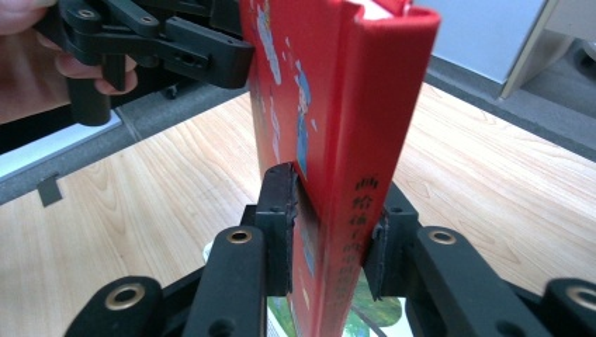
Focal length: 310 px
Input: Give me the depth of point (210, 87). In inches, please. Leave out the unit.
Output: 63.1
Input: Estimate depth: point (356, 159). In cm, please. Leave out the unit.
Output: 5.8
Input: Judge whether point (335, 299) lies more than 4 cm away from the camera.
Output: yep
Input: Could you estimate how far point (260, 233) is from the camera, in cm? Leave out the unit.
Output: 6.8
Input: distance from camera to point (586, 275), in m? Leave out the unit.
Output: 0.270
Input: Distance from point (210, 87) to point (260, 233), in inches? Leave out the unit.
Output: 65.2
